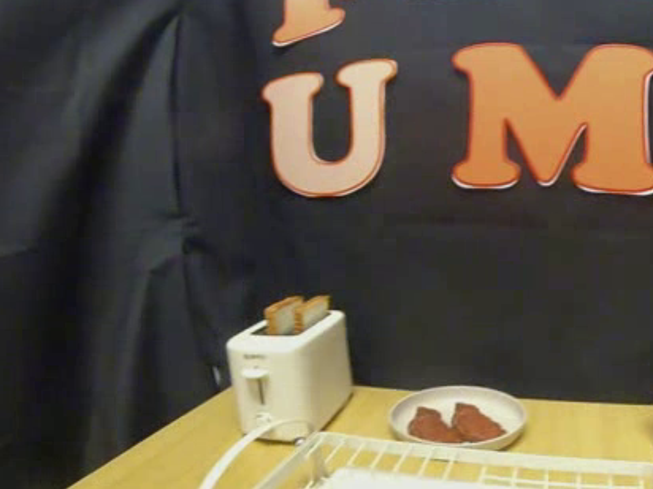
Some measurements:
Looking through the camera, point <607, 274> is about 74.5cm away.
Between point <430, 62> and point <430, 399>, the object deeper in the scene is point <430, 62>.
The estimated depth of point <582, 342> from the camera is 76.7cm.
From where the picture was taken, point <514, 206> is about 81.5cm away.
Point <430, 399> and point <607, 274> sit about 37.0cm from each other.
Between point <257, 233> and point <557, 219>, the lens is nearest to point <557, 219>.
